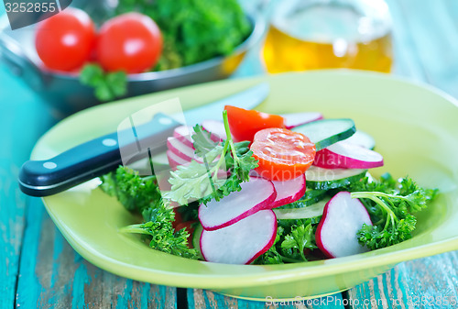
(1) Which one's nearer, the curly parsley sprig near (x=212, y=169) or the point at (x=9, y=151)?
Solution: The closer one is the curly parsley sprig near (x=212, y=169).
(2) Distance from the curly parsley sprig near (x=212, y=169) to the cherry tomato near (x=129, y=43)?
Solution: It comes to 21.8 cm.
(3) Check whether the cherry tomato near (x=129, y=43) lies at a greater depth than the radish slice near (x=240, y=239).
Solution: Yep.
